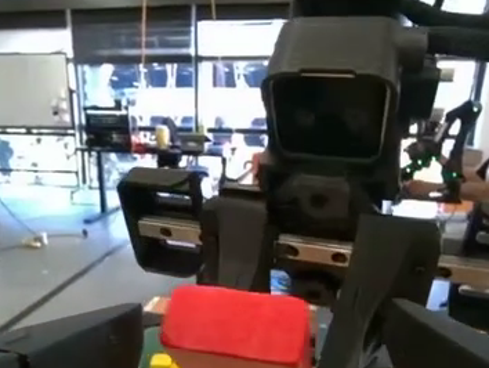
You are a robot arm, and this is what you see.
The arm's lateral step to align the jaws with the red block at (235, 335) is 7 mm to the left.
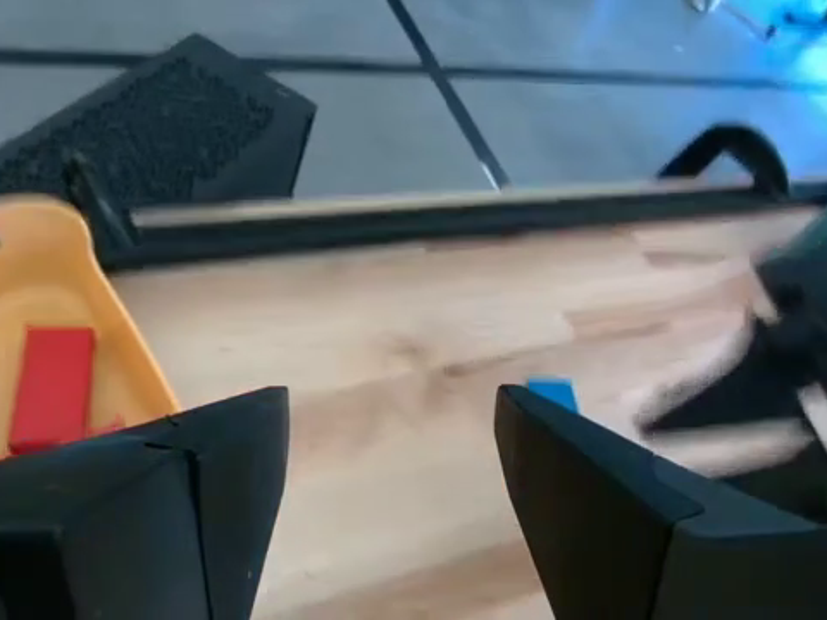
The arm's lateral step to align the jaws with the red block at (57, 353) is 147 mm to the left.
